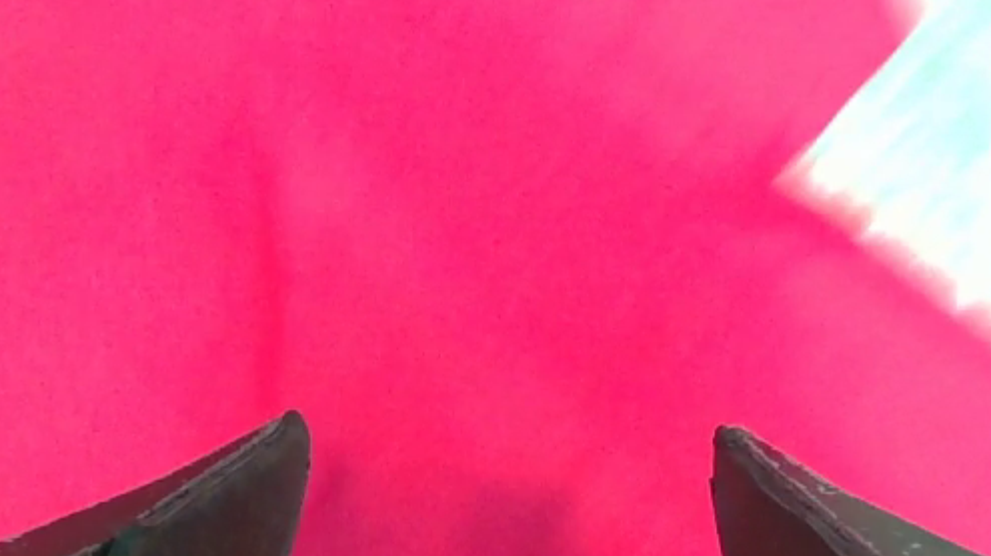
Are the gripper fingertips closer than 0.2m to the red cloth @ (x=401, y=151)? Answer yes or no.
Yes.
